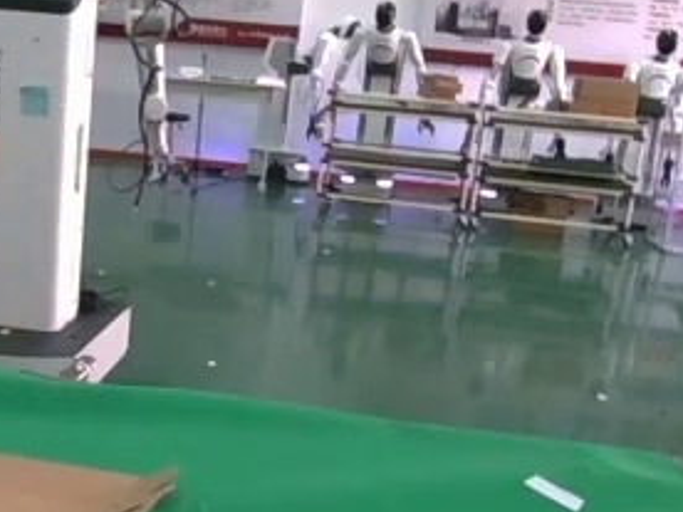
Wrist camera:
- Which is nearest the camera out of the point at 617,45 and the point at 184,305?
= point at 184,305
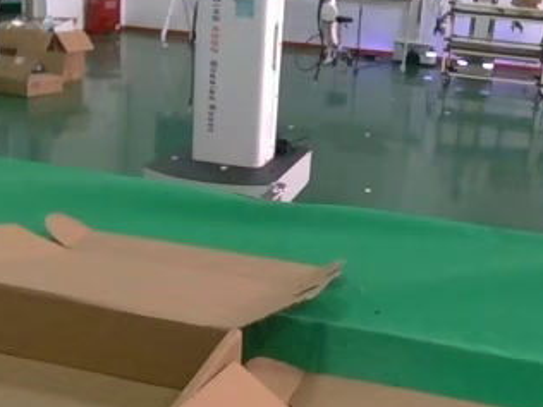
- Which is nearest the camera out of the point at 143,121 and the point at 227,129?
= point at 227,129
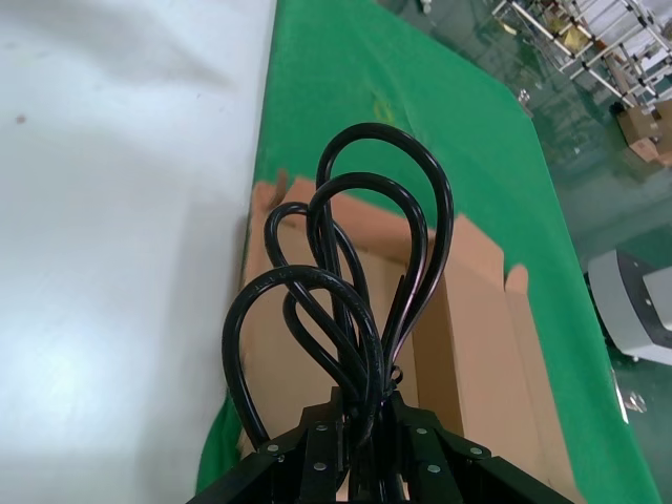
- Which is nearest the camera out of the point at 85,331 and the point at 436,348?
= point at 85,331
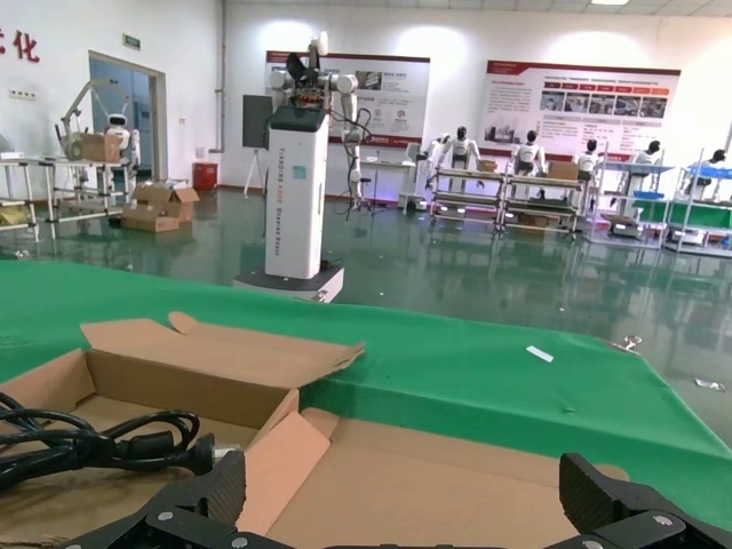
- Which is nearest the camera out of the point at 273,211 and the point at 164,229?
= point at 273,211
